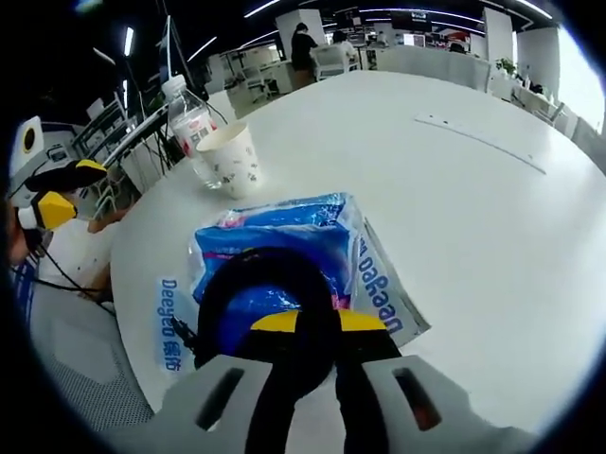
distance from camera to the spot at (333, 114)? Answer in a sentence.
Answer:
It's roughly 36.5 centimeters from the lens.
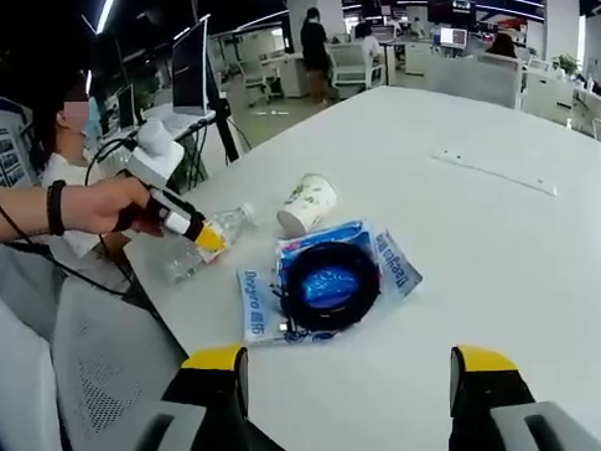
distance from camera to the spot at (166, 368)? Answer in a sentence.
Answer:
It's roughly 26.9 centimeters from the lens.
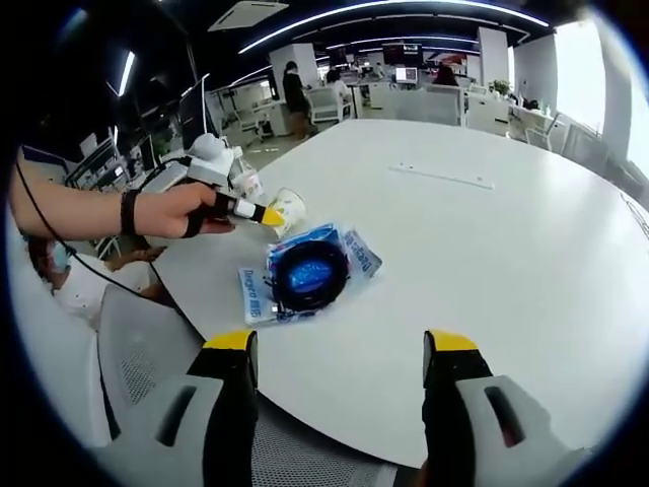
distance from camera to the spot at (497, 242)? Answer in a sentence.
Answer:
It's roughly 30.0 centimeters from the lens.
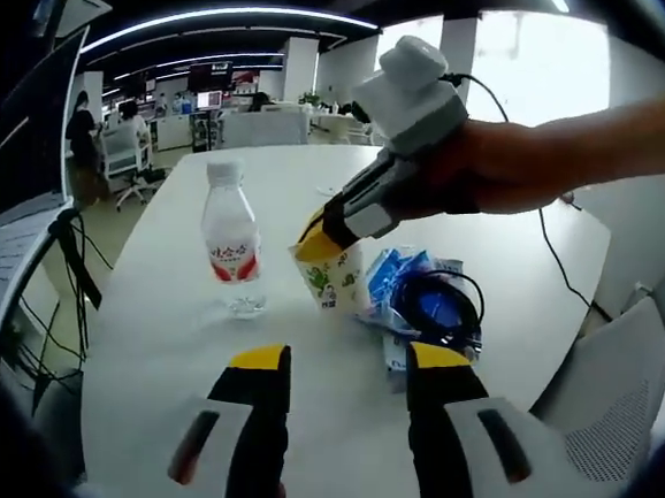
distance from camera to the blue packet at pixel (388, 275)? Answer in a sentence.
Answer:
It's roughly 30.8 centimeters from the lens.
